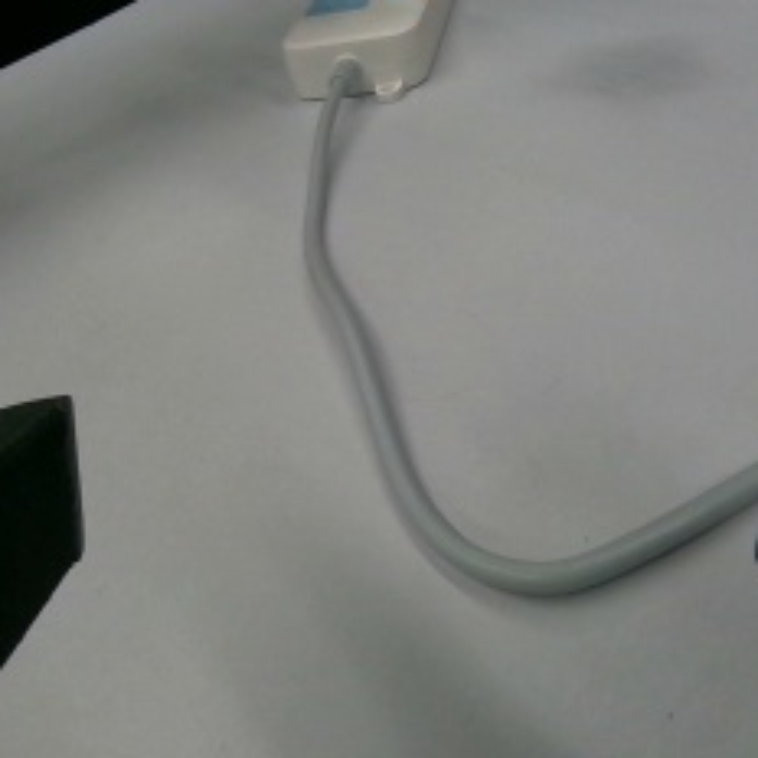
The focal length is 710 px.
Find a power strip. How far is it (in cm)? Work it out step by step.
Position in the image: (374, 21)
Edge pixels: (285, 37), (439, 37)
Span in the image = 439 - 285 = 154 px
Physical span ~ 7.5 cm
Distance from the camera = focal length * physical span / span in the image = 710 * 7.5 / 154 = 34.6 cm
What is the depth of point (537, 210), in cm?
25.6
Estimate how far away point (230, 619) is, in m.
0.181
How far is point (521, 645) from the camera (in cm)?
15.7
